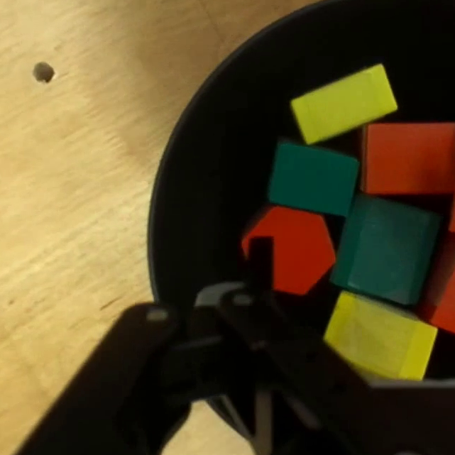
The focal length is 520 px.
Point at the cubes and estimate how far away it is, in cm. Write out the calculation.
Position in the image: (386, 250)
Opposite edges: (372, 296), (398, 204)
Apparent size = √((398 - 372)² + (296 - 204)²) = 96 px
True size ≈ 3.9 cm
Distance = focal length · true size / apparent size = 520 · 3.9 / 96 = 21.1 cm
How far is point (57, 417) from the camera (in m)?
0.085
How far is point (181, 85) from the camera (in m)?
0.241
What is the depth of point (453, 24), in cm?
18.4
